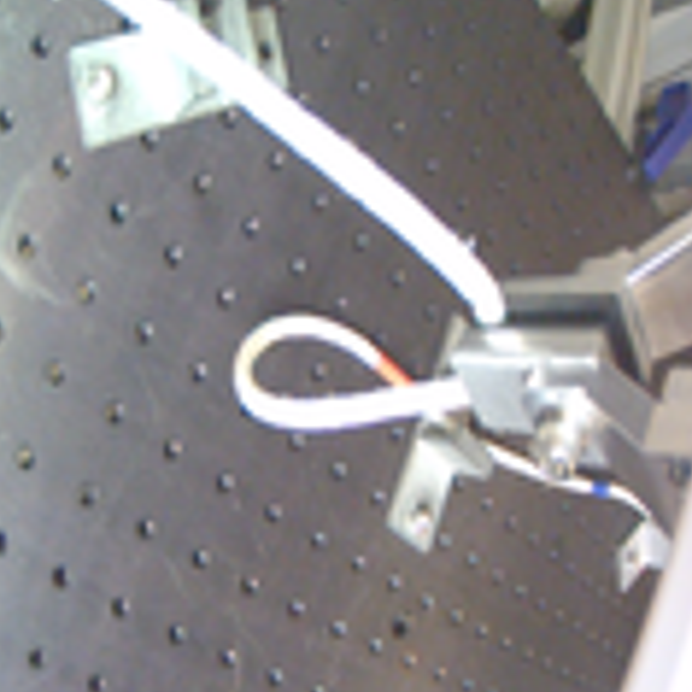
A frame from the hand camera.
Input: Which is the closer of the two, pixel x=319, y=606 or pixel x=149, y=184? Reply in plain English.
Output: Of pixel x=319, y=606 and pixel x=149, y=184, the lower depth value goes to pixel x=149, y=184.
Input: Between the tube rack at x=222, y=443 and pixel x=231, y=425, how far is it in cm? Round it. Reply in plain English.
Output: I can't see the tube rack here.
Input: Locate any fixture with one point.
Output: x=436, y=489
Input: Based on this photo, what's the distance between pixel x=190, y=143 and pixel x=102, y=454 in cm? Round it. Reply in plain English.
Output: The straight-line distance between pixel x=190, y=143 and pixel x=102, y=454 is 10 cm.
